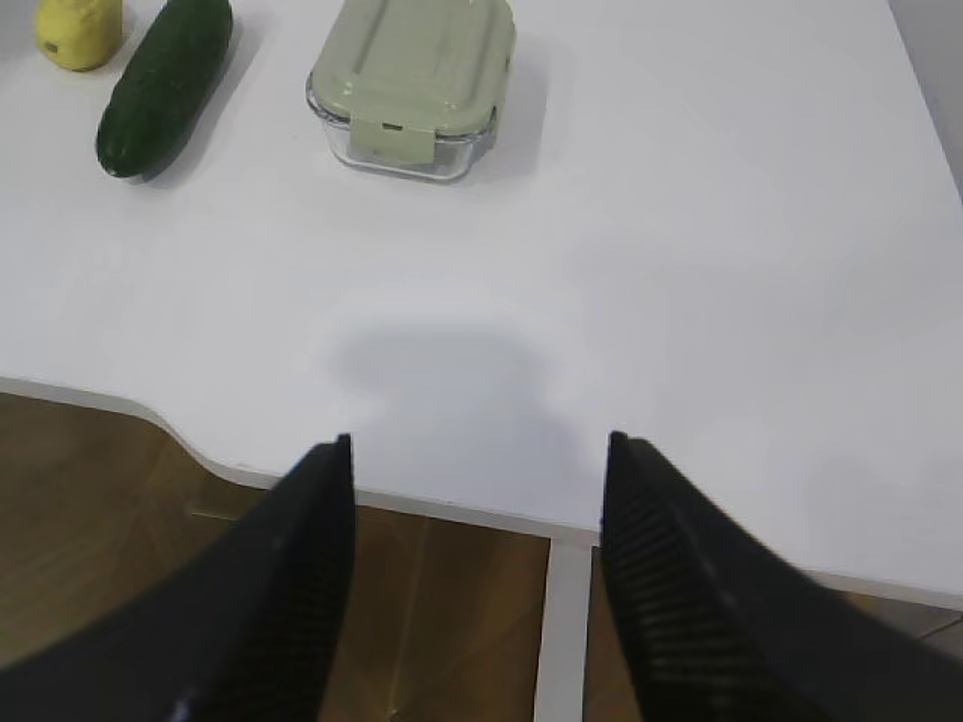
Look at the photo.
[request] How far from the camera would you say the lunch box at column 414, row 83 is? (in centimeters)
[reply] 40.5cm
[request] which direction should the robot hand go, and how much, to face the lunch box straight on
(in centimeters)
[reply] left: 2.8cm, up: 3.0cm
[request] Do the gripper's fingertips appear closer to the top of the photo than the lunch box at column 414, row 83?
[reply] no
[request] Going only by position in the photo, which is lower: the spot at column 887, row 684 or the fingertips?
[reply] the spot at column 887, row 684
